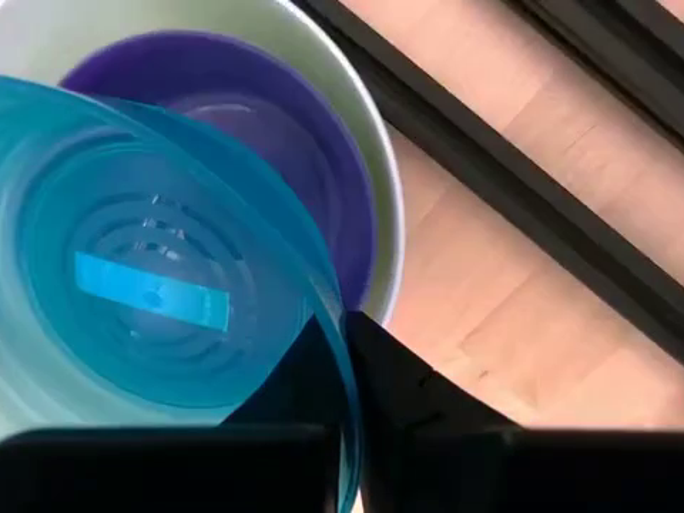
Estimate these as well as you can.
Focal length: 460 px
<question>From where this photo was taken, how far away is the dark blue bowl seen at (x=272, y=116)? (Unit: cm)</question>
<answer>15.6 cm</answer>
<question>i need the depth for the teal bowl seen at (x=117, y=271)
(Unit: cm)</question>
<answer>12.5 cm</answer>
<question>Could you estimate how far pixel (x=553, y=101) is from the camera? (Unit: cm)</question>
<answer>16.8 cm</answer>
<question>How far does pixel (x=44, y=379) lie from the point of view of this shot? (Unit: cm)</question>
<answer>13.0 cm</answer>
<question>How far is the dark blue bowl seen at (x=272, y=116) away from the teal bowl seen at (x=117, y=271)? (Unit: cm)</question>
<answer>7.3 cm</answer>
<question>Give me the depth of pixel (x=537, y=177). (Unit: cm)</question>
<answer>16.4 cm</answer>
<question>Tell me how far into the scene pixel (x=369, y=382) sits, measured from the camera. (Unit: cm)</question>
<answer>7.5 cm</answer>
<question>Check: pixel (x=552, y=415) nearer than 28 cm to camera? Reply YES or NO.</question>
<answer>YES</answer>
